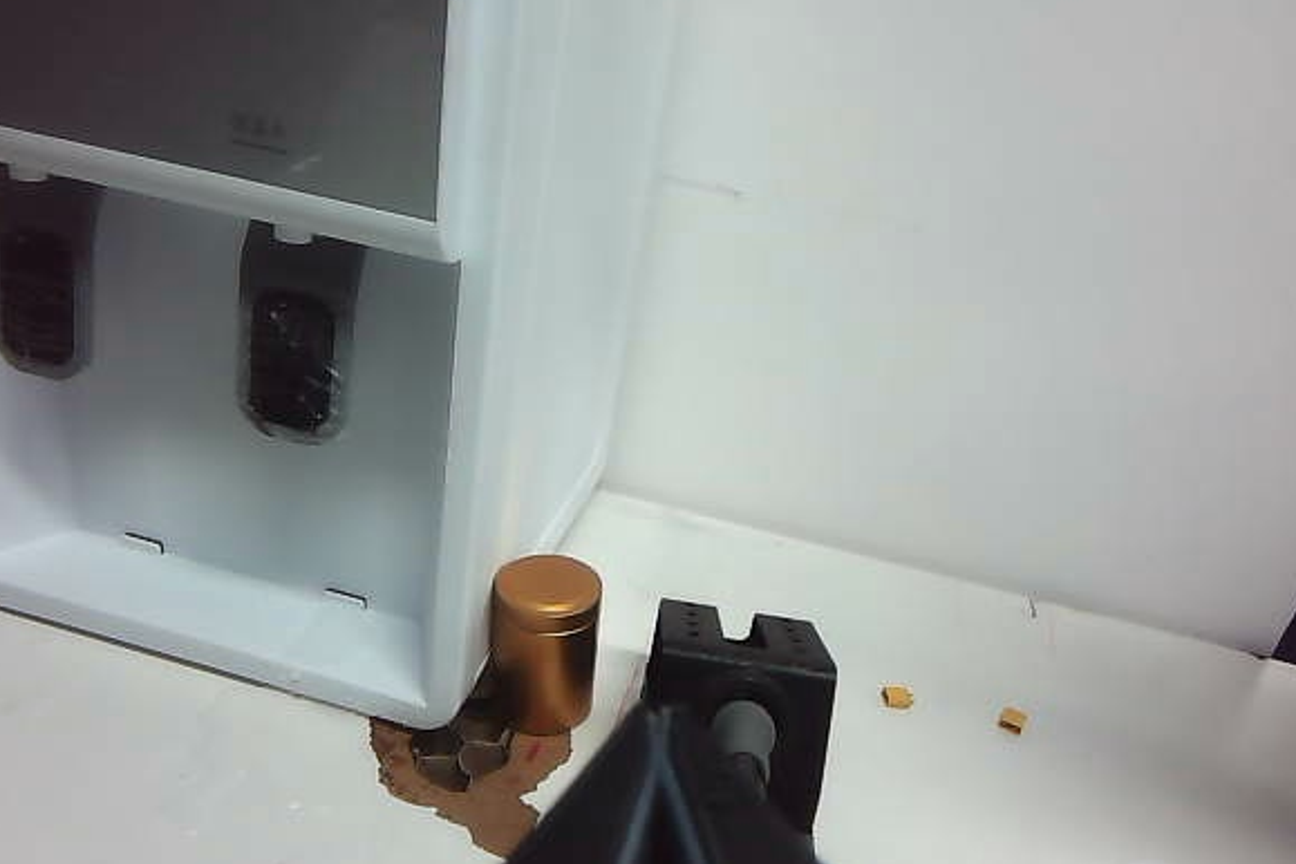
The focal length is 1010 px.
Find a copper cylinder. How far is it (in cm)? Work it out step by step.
Pixel: (545, 594)
Endpoints: (538, 735), (549, 556)
Apparent size = sqrt((549 - 538)^2 + (735 - 556)^2) = 179 px
True size ≈ 7.7 cm
Distance from the camera = focal length * true size / apparent size = 1010 * 7.7 / 179 = 43.4 cm
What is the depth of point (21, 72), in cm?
32.7
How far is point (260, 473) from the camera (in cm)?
44.6
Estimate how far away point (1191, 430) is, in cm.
55.6
